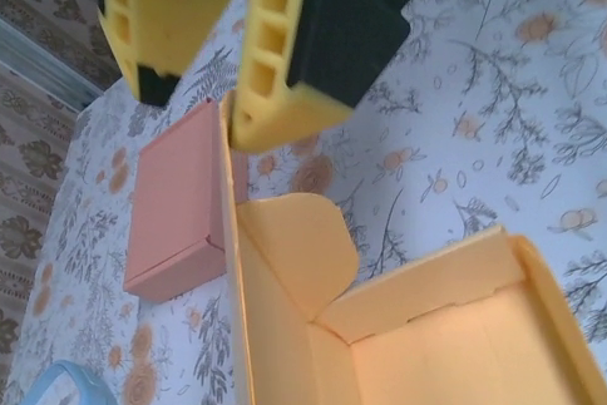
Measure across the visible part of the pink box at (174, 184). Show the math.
Real size ~ 15.9 cm
Edge pixels: (174, 124), (174, 296)
Size in the image = 296 - 124 = 172 px
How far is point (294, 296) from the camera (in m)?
0.218
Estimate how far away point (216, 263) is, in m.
0.374
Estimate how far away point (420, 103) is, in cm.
31.9
